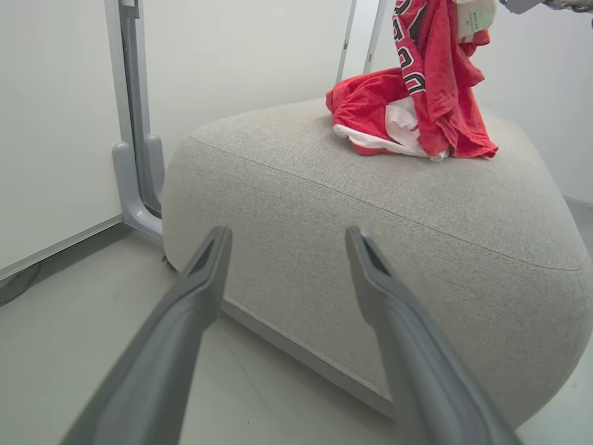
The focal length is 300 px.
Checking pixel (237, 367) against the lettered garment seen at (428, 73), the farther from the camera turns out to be pixel (237, 367).
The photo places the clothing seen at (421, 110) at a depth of 35.0cm.
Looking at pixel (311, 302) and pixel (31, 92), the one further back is pixel (31, 92).
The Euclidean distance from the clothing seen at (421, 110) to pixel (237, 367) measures 47.6cm.
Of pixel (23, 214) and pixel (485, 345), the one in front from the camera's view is pixel (485, 345).
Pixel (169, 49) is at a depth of 63.0cm.
